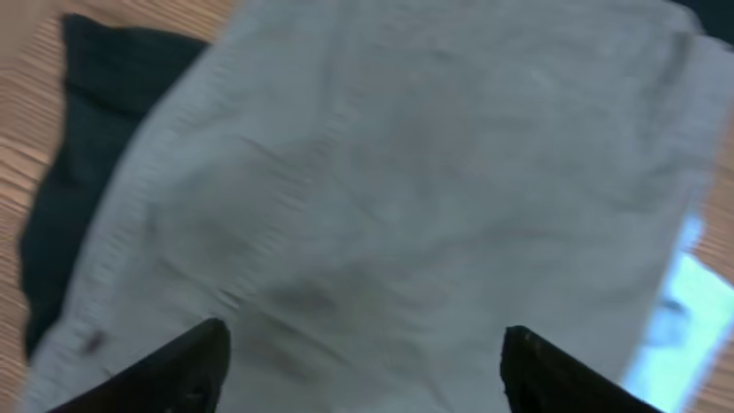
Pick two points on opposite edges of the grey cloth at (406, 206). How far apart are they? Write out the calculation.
True size ~ 37.8 cm
Opposite edges: (102, 206), (689, 206)
Apparent size = 689 - 102 = 587 px
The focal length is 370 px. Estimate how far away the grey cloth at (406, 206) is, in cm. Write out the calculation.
Depth = focal length * true size / apparent size = 370 * 37.8 / 587 = 23.8 cm
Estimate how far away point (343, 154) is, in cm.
23.5
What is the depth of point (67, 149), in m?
0.243
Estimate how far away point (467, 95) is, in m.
0.232
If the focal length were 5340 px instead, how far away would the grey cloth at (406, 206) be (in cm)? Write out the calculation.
Depth = focal length * true size / apparent size = 5340 * 37.8 / 587 = 343.9 cm
